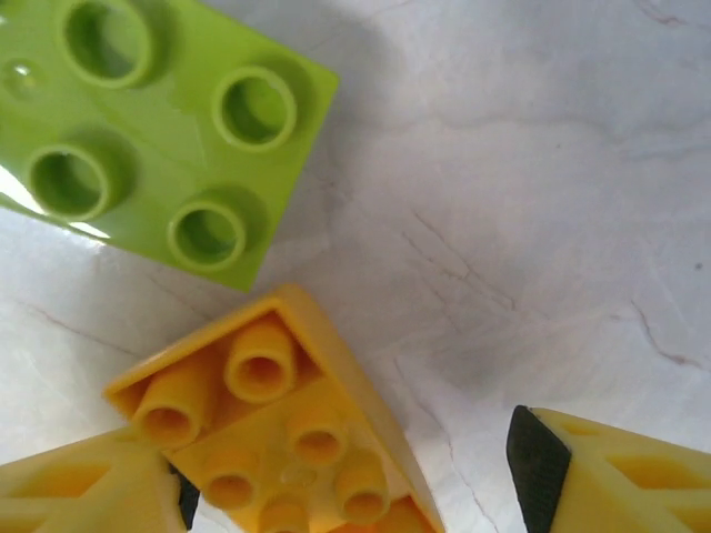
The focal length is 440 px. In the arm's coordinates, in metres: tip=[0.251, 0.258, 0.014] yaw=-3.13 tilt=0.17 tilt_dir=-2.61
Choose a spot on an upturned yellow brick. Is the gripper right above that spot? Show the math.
Upturned yellow brick: at (278, 444)
Going straight down, the gripper lands at: (357, 432)
Error right in the picture ≈ -0.015 m
Error up in the picture ≈ 0.015 m, after correcting for the viewing angle (in raw pixels, the point is below the landing spot)
Picture right, in the arm's axes = (cos(yaw), sin(yaw)) = (cos(-3.13), sin(-3.13)) = (-1.000, -0.012)
Picture up, in the arm's axes = (-sin(yaw), cos(yaw)) = (0.012, -1.000)
Move = error right * picture right + error up * picture up = -0.015 * (-1.000, -0.012) + 0.015 * (0.012, -1.000) = (0.015, -0.015) m
Goal = tip + move = (0.251, 0.258) + (0.015, -0.015) = (0.266, 0.243) m
Length of the move = sqrt(0.015^2 + (-0.015)^2) = 0.021 m
Lined up (within 0.02 m)? 0.021 >= 0.02, so no
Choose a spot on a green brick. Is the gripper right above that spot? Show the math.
Green brick: at (156, 122)
Going straight down, the gripper lands at: (357, 432)
Error right in the picture ≈ -0.025 m
Error up in the picture ≈ 0.064 m
Picture right, in the arm's axes = (cos(yaw), sin(yaw)) = (cos(-3.13), sin(-3.13)) = (-1.000, -0.012)
Picture up, in the arm's axes = (-sin(yaw), cos(yaw)) = (0.012, -1.000)
Move = error right * picture right + error up * picture up = -0.025 * (-1.000, -0.012) + 0.064 * (0.012, -1.000) = (0.026, -0.064) m
Goal = tip + move = (0.251, 0.258) + (0.026, -0.064) = (0.277, 0.194) m
Length of the move = sqrt(0.026^2 + (-0.064)^2) = 0.069 m
Lined up (within 0.02 m)? 0.069 >= 0.02, so no
